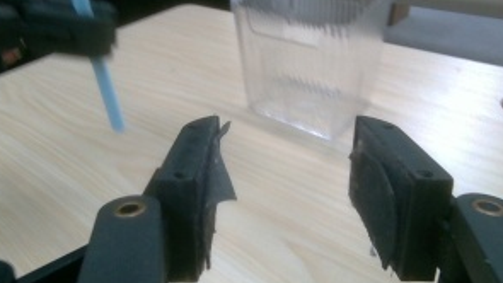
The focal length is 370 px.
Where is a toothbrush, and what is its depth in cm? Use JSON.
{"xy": [108, 96], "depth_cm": 21.0}
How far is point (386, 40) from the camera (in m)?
2.117
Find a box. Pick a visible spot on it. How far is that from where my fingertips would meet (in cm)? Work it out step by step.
Where the fingertips would meet: at (282, 142), depth ≈ 11.2 cm
Box: at (314, 46), depth ≈ 28.4 cm
Forward = object depth - fingertip depth = 28.4 - 11.2 = 17.2 cm
Right of the fingertips ≈ 3.8 cm
Down from the fingertips ≈ -6.3 cm
Distance = √(forward² + right² + down²) = √(17.2² + 3.8² + (-6.3)²) = 18.7 cm
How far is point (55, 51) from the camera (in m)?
0.188
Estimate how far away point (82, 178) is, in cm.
30.2
